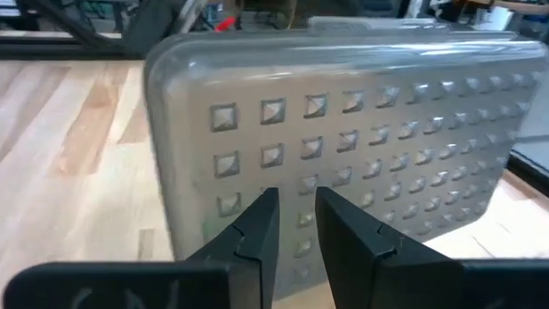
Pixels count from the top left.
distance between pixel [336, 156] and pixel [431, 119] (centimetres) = 4.8
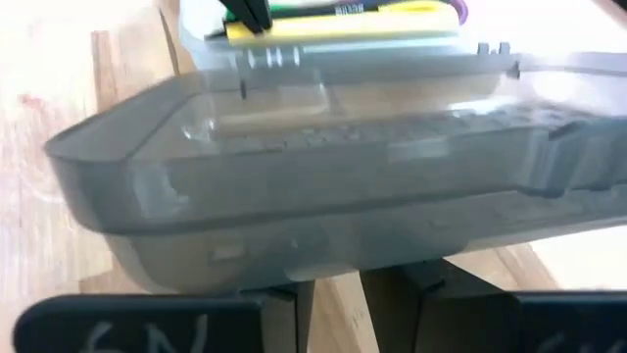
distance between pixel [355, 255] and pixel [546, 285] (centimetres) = 12.5
